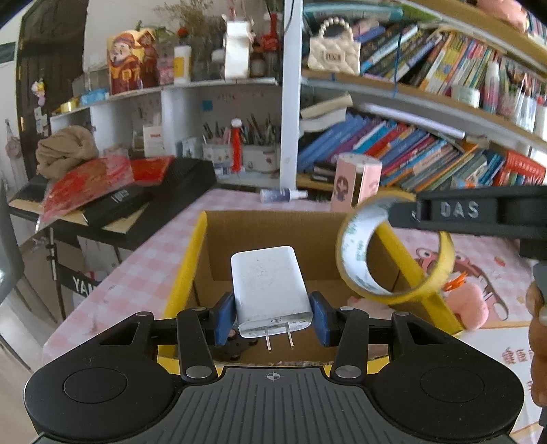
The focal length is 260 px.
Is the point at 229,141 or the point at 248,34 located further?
the point at 229,141

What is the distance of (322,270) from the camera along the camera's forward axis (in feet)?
1.217

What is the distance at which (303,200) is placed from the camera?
63.0cm

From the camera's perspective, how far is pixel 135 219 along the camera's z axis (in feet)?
1.644

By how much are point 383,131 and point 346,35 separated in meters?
0.272

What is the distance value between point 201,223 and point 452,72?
27.79 inches

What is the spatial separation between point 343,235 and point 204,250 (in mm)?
188

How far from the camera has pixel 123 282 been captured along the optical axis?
0.353 m

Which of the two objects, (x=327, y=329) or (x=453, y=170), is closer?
(x=327, y=329)

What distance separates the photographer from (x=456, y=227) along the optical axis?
0.088 meters

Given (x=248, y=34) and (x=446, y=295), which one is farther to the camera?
(x=248, y=34)

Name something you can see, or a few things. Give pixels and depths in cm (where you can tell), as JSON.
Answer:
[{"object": "tape roll", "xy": [393, 249], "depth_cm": 27.9}, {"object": "pink soft toy", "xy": [362, 301]}, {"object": "open yellow cardboard box", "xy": [186, 273], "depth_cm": 22.3}, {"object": "white plug charger", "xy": [268, 283], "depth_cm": 13.6}, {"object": "pink plush", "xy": [468, 307], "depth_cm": 27.9}]

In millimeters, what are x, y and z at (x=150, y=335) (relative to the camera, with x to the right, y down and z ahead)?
(-45, 36, 80)

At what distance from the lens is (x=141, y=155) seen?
0.797 metres

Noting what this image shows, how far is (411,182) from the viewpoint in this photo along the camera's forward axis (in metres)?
0.642

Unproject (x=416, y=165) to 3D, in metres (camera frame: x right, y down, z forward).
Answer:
(0.390, -0.194, 0.606)

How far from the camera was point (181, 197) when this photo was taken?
583mm

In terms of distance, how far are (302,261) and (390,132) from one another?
467 millimetres
